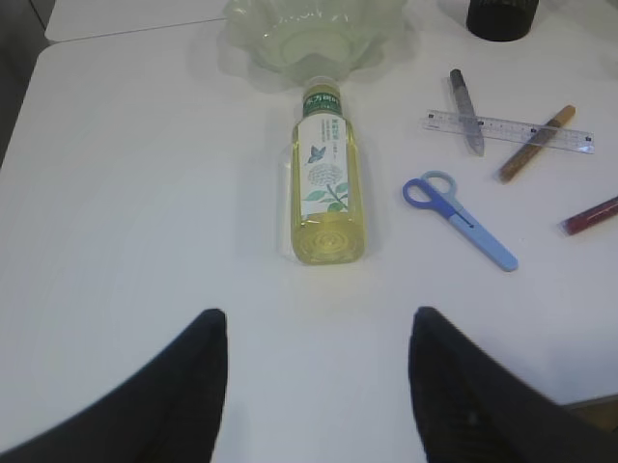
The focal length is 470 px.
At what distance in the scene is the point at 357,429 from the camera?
12.97 inches

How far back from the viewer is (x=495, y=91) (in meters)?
0.54

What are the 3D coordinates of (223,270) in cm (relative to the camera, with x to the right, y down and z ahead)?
(-7.6, 4.9, 41.6)

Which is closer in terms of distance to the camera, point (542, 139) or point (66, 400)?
point (66, 400)

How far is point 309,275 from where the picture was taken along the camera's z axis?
1.335ft

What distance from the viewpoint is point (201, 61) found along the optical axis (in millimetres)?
616

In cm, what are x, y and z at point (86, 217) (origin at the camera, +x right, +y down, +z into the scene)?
(-21.7, 0.3, 46.4)

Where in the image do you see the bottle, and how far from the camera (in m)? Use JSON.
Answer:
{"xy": [326, 177], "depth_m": 0.390}

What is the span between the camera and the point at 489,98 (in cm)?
53.0

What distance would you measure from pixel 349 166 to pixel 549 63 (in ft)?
1.07

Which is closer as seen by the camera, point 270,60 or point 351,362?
point 351,362

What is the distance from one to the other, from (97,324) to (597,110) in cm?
53.1

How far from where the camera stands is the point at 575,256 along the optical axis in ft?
1.31

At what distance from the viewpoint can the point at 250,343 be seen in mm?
372

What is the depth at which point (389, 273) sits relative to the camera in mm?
402

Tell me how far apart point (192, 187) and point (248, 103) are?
136 mm

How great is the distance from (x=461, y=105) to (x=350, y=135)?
16.0 cm

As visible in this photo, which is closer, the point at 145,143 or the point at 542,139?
the point at 542,139
